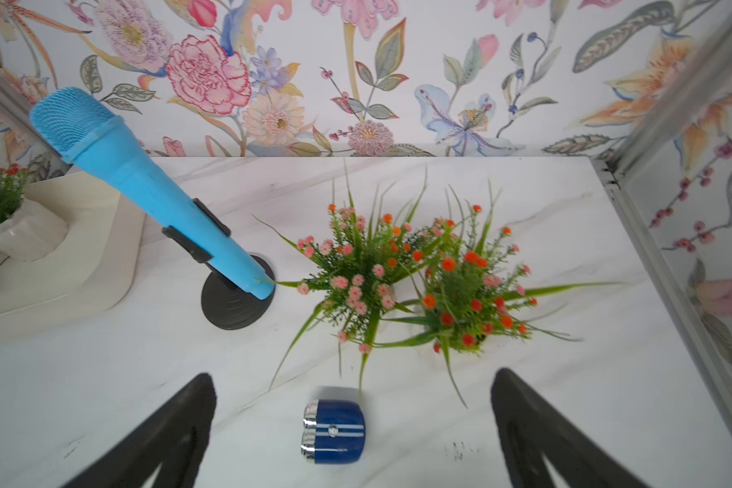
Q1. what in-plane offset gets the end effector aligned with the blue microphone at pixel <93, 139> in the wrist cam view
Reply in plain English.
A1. 18.1 centimeters to the left and 5.8 centimeters up should do it.

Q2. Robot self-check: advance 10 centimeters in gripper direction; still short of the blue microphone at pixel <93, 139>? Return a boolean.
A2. True

